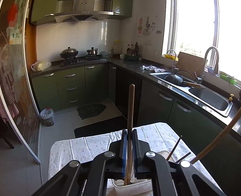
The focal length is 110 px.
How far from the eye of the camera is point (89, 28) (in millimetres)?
1804

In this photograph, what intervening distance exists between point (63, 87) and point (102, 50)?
111.0 centimetres

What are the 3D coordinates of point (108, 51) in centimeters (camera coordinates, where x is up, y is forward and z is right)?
(98.0, 219.8, -26.7)

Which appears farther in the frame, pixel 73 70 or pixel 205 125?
pixel 73 70

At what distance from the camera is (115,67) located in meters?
1.554

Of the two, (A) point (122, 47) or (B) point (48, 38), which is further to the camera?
(A) point (122, 47)

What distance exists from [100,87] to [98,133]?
81.3cm

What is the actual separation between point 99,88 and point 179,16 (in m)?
1.719

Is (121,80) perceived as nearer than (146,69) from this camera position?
No

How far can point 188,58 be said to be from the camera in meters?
1.069

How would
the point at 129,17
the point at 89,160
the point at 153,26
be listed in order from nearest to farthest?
1. the point at 89,160
2. the point at 153,26
3. the point at 129,17

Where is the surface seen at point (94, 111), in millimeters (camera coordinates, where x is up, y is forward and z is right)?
(-221, 1850, -436)

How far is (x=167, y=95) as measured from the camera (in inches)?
31.92

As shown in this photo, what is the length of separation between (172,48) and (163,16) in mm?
519

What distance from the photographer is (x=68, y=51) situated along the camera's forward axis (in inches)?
60.03

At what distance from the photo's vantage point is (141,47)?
5.828 feet

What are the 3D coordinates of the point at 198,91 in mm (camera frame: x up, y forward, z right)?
(78, 860, 723)

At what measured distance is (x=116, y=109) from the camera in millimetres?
1888

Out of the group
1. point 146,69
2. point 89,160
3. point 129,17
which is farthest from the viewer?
point 129,17

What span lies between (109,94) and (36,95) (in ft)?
4.217

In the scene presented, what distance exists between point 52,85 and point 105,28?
1489mm

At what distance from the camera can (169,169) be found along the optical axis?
2.21 inches

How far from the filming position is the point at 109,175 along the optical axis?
0.208ft
